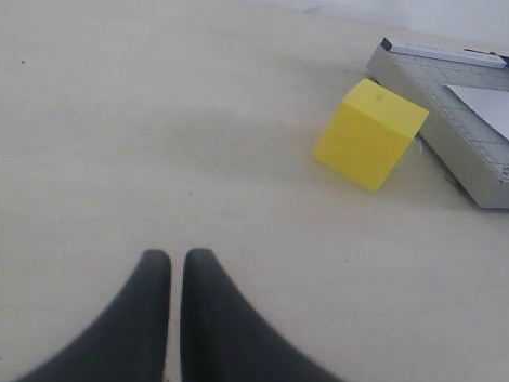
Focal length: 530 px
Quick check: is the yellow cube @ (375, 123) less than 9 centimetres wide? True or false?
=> True
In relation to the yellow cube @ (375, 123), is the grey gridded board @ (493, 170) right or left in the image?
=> right
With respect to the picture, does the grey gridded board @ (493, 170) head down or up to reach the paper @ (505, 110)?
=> up
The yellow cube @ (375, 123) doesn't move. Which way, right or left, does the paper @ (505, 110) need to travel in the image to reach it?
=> left
